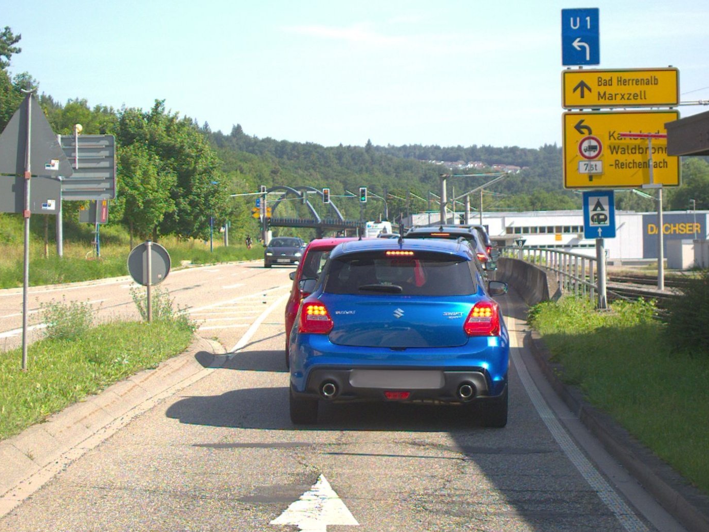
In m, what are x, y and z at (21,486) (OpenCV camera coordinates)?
(-1.92, 1.26, 10.11)

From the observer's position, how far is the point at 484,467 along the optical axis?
11.4 meters

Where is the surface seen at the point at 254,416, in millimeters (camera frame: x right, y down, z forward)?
(-807, 1209, 14205)

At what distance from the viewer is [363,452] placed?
1192cm

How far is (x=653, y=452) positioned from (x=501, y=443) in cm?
177

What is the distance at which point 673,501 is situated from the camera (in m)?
9.97

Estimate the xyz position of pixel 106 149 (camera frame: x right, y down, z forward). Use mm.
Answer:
(-9733, -4560, 68805)

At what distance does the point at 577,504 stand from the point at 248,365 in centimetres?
949

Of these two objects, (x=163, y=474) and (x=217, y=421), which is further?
(x=217, y=421)

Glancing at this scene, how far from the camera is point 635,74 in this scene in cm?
2724

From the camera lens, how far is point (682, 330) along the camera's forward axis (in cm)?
2052

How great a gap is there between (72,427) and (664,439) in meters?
4.13

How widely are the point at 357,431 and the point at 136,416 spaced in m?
1.98

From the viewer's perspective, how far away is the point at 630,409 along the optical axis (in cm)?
1351

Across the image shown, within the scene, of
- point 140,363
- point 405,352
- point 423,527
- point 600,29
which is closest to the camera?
point 423,527

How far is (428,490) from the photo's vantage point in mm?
10347

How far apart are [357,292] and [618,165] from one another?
14435 millimetres

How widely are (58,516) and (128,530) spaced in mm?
476

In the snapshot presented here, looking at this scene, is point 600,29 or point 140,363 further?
point 600,29

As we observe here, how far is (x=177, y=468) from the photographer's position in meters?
11.1

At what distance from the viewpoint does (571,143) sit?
2728 cm

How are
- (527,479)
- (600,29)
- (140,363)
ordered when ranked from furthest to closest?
(600,29), (140,363), (527,479)

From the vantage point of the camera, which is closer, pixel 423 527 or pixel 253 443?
pixel 423 527
